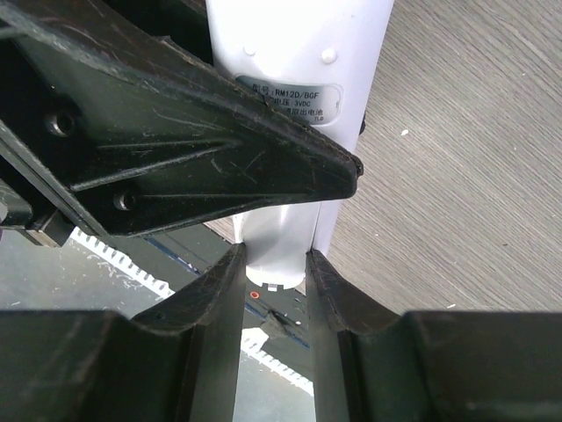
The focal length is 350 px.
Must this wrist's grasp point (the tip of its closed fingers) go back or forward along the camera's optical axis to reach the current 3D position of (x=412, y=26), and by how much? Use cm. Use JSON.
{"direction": "forward", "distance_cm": 8.0}

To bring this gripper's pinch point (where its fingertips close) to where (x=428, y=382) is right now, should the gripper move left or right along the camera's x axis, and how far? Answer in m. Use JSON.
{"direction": "right", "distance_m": 0.016}

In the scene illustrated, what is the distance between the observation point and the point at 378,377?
0.046 metres

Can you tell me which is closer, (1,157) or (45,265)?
(1,157)

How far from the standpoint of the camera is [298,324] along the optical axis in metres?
0.392

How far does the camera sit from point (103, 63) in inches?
2.66

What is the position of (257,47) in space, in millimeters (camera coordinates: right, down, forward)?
(-6, -37, 78)

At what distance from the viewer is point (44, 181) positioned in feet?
0.298

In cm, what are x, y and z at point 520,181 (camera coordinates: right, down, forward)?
(18.6, -2.3, 26.6)

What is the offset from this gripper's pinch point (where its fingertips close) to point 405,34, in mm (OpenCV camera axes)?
(87, -138, 83)

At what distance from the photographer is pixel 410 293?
1.117 ft

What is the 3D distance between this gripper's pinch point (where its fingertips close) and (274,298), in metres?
0.242

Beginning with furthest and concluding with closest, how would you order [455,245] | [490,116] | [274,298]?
[274,298] → [455,245] → [490,116]

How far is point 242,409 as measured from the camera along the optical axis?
500 mm

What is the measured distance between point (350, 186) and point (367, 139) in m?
0.188

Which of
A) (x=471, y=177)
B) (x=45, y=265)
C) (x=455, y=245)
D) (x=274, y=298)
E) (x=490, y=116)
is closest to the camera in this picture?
(x=490, y=116)

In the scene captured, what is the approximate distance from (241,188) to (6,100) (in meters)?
0.059

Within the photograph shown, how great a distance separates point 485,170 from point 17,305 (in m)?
0.594

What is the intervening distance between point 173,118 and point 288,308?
0.327 metres

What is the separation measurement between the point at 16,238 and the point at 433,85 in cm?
47.7

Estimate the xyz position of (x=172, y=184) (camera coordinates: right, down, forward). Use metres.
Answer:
(-0.034, -0.008, 0.106)

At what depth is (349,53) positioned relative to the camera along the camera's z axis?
0.260 ft

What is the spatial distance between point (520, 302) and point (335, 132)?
0.327 meters

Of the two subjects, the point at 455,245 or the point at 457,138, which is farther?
the point at 455,245

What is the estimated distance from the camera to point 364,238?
0.319 m

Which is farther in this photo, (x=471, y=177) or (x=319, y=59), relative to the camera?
(x=471, y=177)

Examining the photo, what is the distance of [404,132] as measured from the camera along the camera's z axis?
0.869ft
